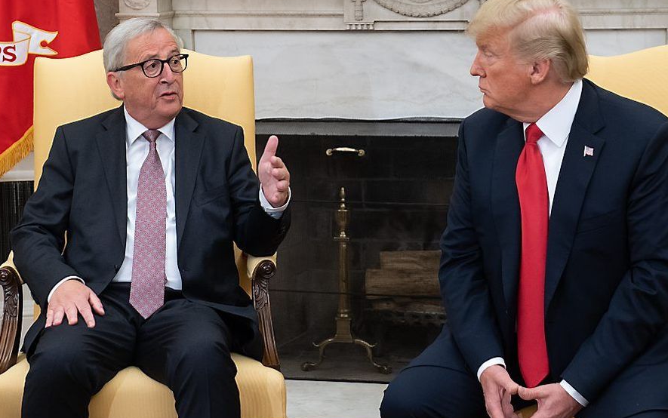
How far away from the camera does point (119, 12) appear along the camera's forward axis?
12.9 ft

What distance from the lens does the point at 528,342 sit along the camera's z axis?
211cm

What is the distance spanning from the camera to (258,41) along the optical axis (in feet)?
13.1

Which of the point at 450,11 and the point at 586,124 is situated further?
the point at 450,11

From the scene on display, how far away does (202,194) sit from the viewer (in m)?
2.58

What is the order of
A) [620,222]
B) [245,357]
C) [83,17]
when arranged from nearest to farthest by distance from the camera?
1. [620,222]
2. [245,357]
3. [83,17]

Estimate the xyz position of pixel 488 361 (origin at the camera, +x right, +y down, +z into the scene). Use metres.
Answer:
(0.31, 0.30, 2.07)

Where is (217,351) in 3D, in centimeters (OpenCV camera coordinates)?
(-25, 31, 226)

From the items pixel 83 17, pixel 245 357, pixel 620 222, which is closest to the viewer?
pixel 620 222

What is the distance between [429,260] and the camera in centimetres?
384

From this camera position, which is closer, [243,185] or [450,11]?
[243,185]

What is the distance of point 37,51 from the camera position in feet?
11.6

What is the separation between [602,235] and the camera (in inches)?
80.6

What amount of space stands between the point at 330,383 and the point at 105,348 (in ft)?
4.99

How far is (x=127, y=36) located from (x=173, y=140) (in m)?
0.28

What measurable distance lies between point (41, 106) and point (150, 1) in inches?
44.1

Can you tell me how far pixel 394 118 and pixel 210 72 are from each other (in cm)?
118

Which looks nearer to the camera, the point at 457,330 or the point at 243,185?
the point at 457,330

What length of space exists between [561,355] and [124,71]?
128cm

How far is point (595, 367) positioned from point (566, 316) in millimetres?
134

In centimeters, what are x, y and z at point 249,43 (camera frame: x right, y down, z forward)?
(-32, -63, 399)

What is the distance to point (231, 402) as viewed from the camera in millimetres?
2231

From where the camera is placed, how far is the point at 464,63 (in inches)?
153
